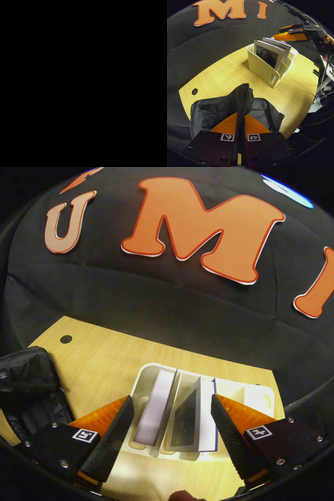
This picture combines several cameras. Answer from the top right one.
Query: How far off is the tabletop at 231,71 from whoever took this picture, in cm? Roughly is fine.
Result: approx. 51cm
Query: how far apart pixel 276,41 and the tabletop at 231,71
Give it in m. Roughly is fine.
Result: approx. 0.37m
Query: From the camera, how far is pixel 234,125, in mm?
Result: approx. 87mm
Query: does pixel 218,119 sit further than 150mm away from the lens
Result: yes
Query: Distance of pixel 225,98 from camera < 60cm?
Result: yes
